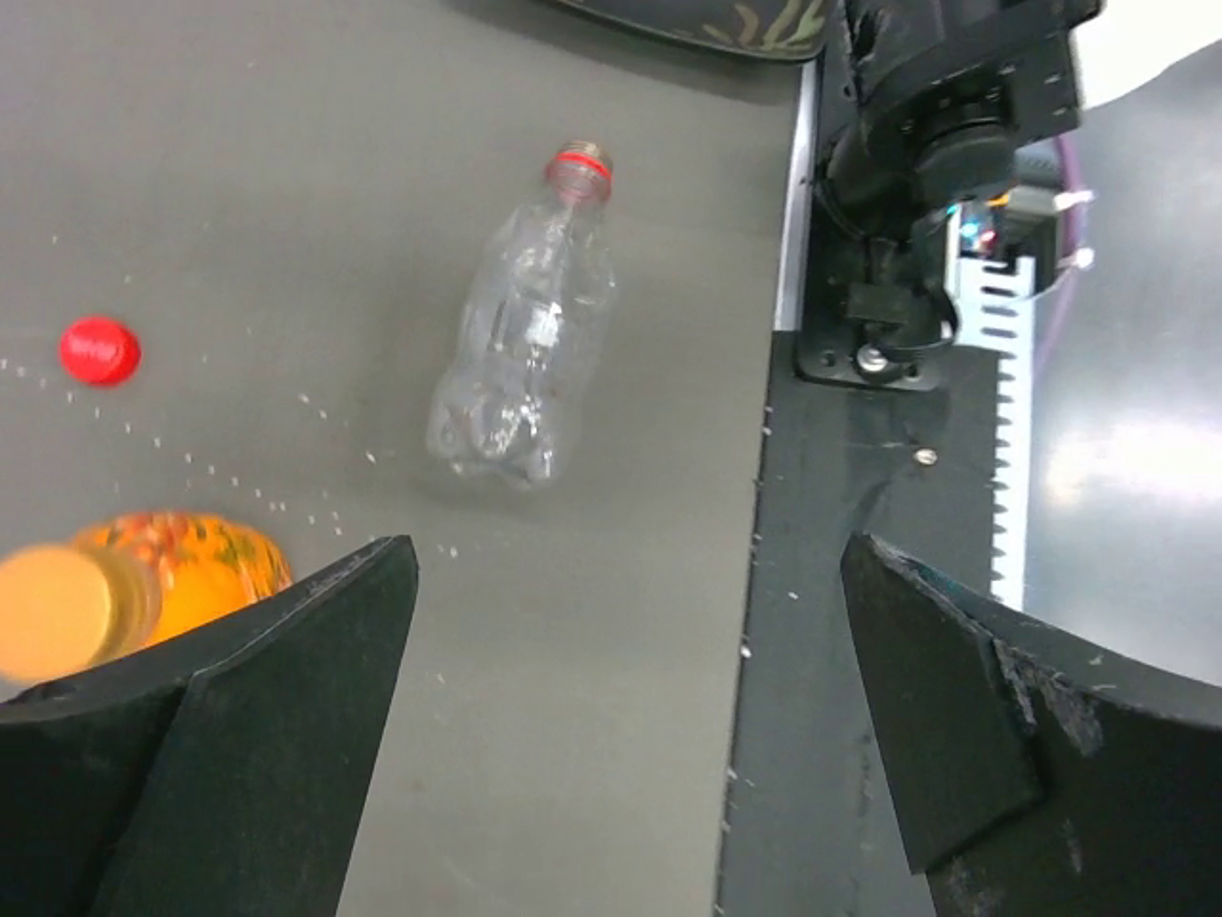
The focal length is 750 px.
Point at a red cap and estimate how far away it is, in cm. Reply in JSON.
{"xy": [100, 348], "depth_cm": 32.4}
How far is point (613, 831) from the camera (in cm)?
32.3
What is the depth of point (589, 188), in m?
0.361
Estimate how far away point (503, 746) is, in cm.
32.5
